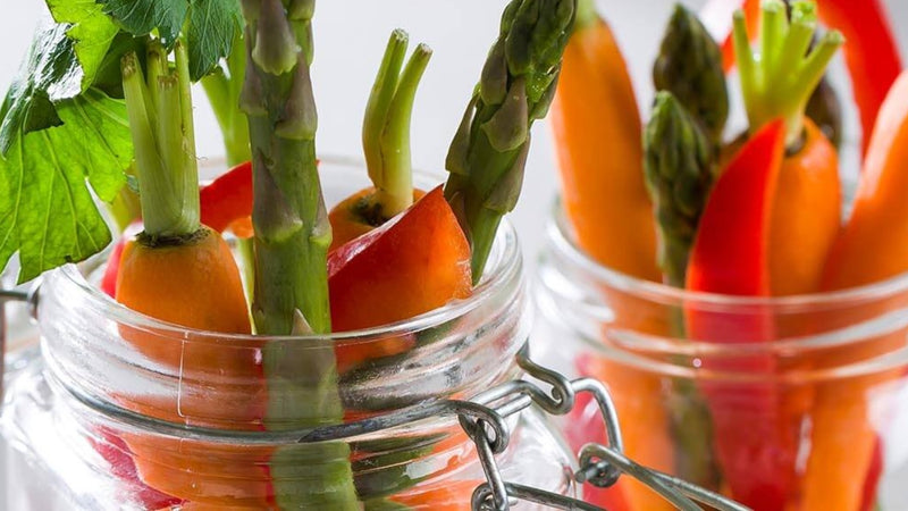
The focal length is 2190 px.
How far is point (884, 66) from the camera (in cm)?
54.2
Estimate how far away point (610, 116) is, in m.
0.510
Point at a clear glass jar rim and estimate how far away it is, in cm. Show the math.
Pixel: (426, 320)
Edges: (95, 307), (518, 273)
Span in the image = sqrt((518 - 95)**2 + (307 - 273)**2) = 424 px
Physical span ~ 6.9 cm
Distance from the camera = focal length * physical span / span in the image = 2190 * 6.9 / 424 = 35.6 cm
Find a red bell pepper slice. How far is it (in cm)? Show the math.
Pixel: (227, 198)
Edges: (209, 226), (251, 162)
Span in the image = sqrt((251 - 209)**2 + (226 - 162)**2) = 77 px
Physical span ~ 1.3 cm
Distance from the camera = focal length * physical span / span in the image = 2190 * 1.3 / 77 = 37.0 cm
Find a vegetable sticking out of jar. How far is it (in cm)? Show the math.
Pixel: (170, 211)
Edges: (150, 45), (177, 361)
Span in the image = sqrt((177 - 150)**2 + (361 - 45)**2) = 317 px
Physical span ~ 4.9 cm
Distance from the camera = focal length * physical span / span in the image = 2190 * 4.9 / 317 = 33.9 cm
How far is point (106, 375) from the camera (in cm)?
35.5
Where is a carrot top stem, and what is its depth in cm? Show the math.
Pixel: (162, 141)
Edges: (153, 43), (174, 236)
Span in the image = sqrt((174 - 153)**2 + (236 - 43)**2) = 194 px
Physical span ~ 3.0 cm
Distance from the camera = focal length * physical span / span in the image = 2190 * 3.0 / 194 = 33.9 cm
